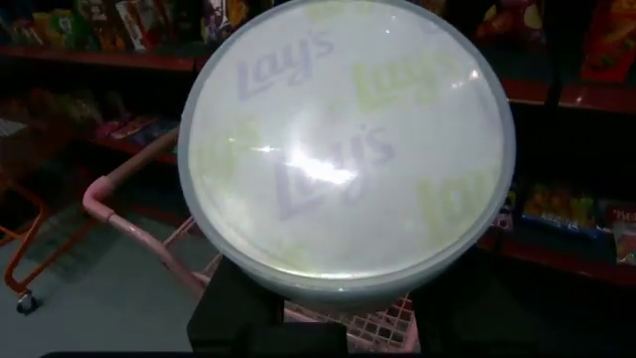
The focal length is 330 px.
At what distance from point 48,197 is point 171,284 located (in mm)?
1187

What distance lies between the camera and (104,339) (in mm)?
1342

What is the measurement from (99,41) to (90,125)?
0.592 metres

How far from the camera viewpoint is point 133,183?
75.98 inches

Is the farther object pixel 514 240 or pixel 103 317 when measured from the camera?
pixel 103 317

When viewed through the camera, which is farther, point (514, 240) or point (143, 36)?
point (143, 36)

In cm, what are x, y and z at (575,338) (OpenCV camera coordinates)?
(80.8, 47.4, 101.1)

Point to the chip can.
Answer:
(348, 139)

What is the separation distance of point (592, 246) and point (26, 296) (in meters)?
2.174

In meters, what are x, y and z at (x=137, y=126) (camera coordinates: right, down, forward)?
(-0.877, -0.292, 1.556)

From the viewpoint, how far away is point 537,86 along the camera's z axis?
0.585 m

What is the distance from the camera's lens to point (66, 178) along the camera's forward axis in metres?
2.054

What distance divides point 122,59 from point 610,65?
135.9cm

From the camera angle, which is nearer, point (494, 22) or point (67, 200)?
point (494, 22)

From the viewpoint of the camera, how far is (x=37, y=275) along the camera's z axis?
1.609m

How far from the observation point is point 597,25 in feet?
1.849

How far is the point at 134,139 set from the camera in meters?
1.488

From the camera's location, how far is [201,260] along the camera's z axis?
1.457m
